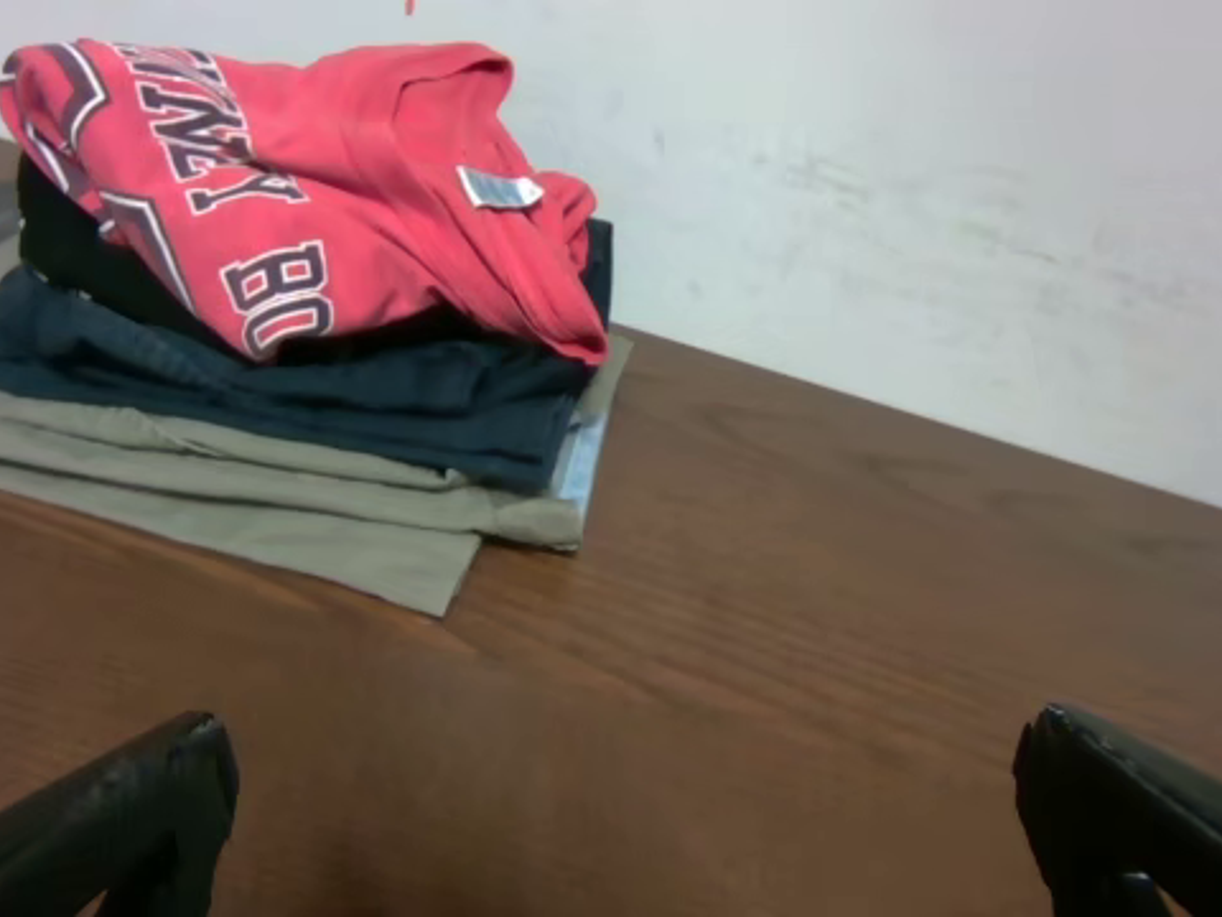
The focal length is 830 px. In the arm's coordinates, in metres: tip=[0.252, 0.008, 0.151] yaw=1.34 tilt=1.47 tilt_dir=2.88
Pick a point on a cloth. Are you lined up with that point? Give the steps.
Cloth: pixel (299, 215)
Going straight down, the gripper lands: below the image
Error right in the image ~ -0.127 m
Error up in the image ~ 0.280 m
Image right, in the arm's axes = (cos(yaw), sin(yaw)) = (cos(1.34), sin(1.34)) = (0.229, 0.973)
Image up, in the arm's axes = (-sin(yaw), cos(yaw)) = (-0.973, 0.229)
Move = error right * image right + error up * image up = -0.127 * (0.229, 0.973) + 0.280 * (-0.973, 0.229) = (-0.302, -0.059) m
Target = tip + move = (0.252, 0.008) + (-0.302, -0.059) = (-0.050, -0.051) m
Distance to move = sqrt((-0.302)**2 + (-0.059)**2) = 0.308 m
Lined up (within 0.02 m)? 0.308 >= 0.02, so no
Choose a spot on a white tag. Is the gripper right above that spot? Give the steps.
White tag: pixel (497, 192)
Going straight down, the gripper lands: below the image
Error right in the image ~ -0.054 m
Error up in the image ~ 0.325 m
Image right, in the arm's axes = (cos(yaw), sin(yaw)) = (cos(1.34), sin(1.34)) = (0.229, 0.973)
Image up, in the arm's axes = (-sin(yaw), cos(yaw)) = (-0.973, 0.229)
Move = error right * image right + error up * image up = -0.054 * (0.229, 0.973) + 0.325 * (-0.973, 0.229) = (-0.329, 0.022) m
Target = tip + move = (0.252, 0.008) + (-0.329, 0.022) = (-0.077, 0.030) m
Distance to move = sqrt((-0.329)**2 + 0.022**2) = 0.330 m
Lined up (within 0.02 m)? 0.330 >= 0.02, so no
